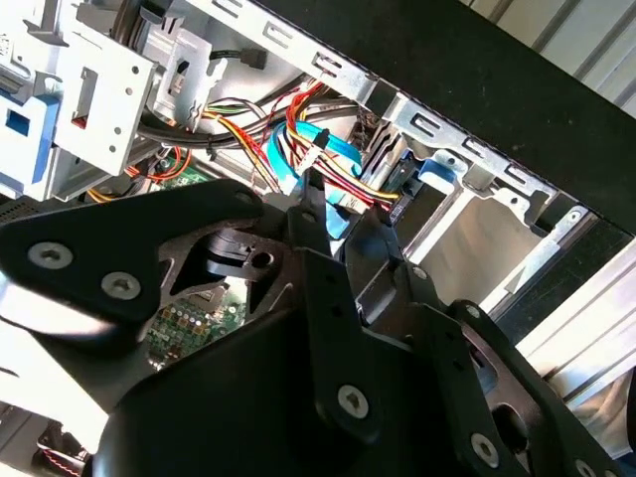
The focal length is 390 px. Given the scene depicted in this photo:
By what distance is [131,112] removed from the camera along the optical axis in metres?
0.178

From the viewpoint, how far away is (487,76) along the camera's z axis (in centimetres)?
14.6

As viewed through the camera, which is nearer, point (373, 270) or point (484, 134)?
point (373, 270)

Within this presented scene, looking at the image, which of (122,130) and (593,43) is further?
(593,43)

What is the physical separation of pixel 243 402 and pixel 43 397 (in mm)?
35

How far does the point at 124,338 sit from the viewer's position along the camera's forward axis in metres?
0.066

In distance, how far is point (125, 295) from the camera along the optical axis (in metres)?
0.067

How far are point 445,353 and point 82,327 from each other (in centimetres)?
7.2

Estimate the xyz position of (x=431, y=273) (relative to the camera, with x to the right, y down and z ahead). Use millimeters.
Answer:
(96, 31, 327)

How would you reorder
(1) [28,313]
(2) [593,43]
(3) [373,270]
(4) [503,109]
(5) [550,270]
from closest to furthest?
(1) [28,313] → (3) [373,270] → (4) [503,109] → (5) [550,270] → (2) [593,43]

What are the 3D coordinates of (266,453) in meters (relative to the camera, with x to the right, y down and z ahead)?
(-0.008, 0.033, 0.059)

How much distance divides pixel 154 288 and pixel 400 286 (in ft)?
0.232

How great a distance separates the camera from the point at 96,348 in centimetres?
6.6

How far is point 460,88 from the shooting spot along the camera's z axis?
14.8cm

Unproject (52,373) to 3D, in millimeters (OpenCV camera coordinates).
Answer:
(-43, 22, 63)

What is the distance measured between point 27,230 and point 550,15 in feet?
1.133

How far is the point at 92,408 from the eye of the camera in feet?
0.200

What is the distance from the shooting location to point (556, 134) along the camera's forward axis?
152mm

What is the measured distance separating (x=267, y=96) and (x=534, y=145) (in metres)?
0.222

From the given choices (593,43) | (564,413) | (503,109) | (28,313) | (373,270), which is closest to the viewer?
(28,313)

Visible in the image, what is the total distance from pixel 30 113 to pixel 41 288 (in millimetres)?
155

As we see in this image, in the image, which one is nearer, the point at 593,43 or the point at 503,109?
the point at 503,109

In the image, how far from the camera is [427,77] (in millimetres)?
148
